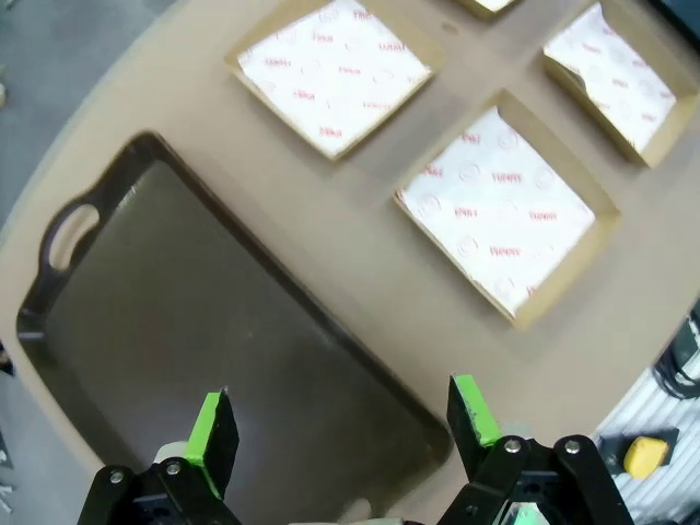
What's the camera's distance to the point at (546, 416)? 30.0 centimeters.
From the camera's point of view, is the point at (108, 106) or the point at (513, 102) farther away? The point at (108, 106).
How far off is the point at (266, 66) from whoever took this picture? 32.4 centimeters.
